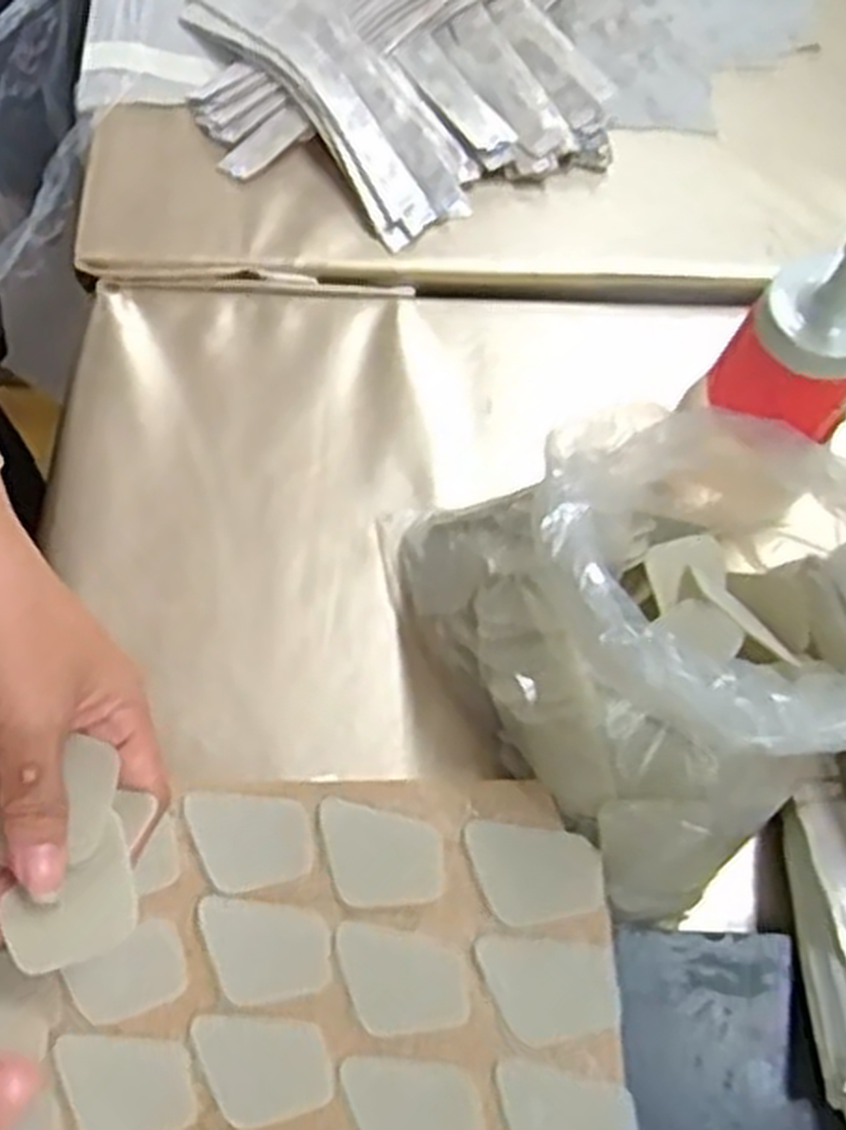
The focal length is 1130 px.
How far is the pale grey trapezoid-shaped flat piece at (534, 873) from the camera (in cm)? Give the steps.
Edges: (473, 872), (601, 872)
Physical size ≈ 4.8 cm
Size in pixels = 601 - 473 = 128 px
Depth = focal length * physical size / size in pixels = 1130 * 4.8 / 128 = 42.4 cm
